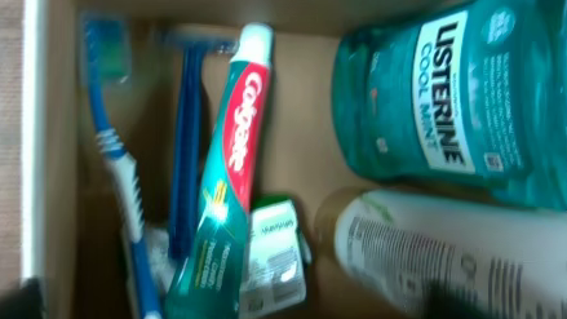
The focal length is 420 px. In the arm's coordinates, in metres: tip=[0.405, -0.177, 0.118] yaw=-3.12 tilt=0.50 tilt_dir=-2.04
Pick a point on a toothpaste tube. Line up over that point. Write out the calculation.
Toothpaste tube: at (202, 297)
Going straight down, the gripper lands at: (177, 218)
Gap right in the image ≈ 0.009 m
Gap up in the image ≈ -0.032 m
Image right, in the arm's axes = (cos(yaw), sin(yaw)) = (cos(-3.12), sin(-3.12)) = (-1.000, -0.022)
Image up, in the arm's axes = (-sin(yaw), cos(yaw)) = (0.022, -1.000)
Move = gap right * image right + gap up * image up = 0.009 * (-1.000, -0.022) + (-0.032) * (0.022, -1.000) = (-0.010, 0.032) m
Goal = tip + move = (0.405, -0.177) + (-0.010, 0.032) = (0.395, -0.145) m
Distance to move = sqrt((-0.010)^2 + 0.032^2) = 0.034 m
Lined up before moving (within 0.02 m)? 0.034 >= 0.02, so no
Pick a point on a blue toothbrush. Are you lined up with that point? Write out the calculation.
Blue toothbrush: at (136, 244)
Going straight down, the gripper lands at: (177, 218)
Gap right in the image ≈ -0.019 m
Gap up in the image ≈ -0.009 m
Image right, in the arm's axes = (cos(yaw), sin(yaw)) = (cos(-3.12), sin(-3.12)) = (-1.000, -0.022)
Image up, in the arm's axes = (-sin(yaw), cos(yaw)) = (0.022, -1.000)
Move = gap right * image right + gap up * image up = -0.019 * (-1.000, -0.022) + (-0.009) * (0.022, -1.000) = (0.019, 0.009) m
Goal = tip + move = (0.405, -0.177) + (0.019, 0.009) = (0.424, -0.168) m
Distance to move = sqrt(0.019^2 + 0.009^2) = 0.021 m
Lined up (within 0.02 m)? 0.021 >= 0.02, so no
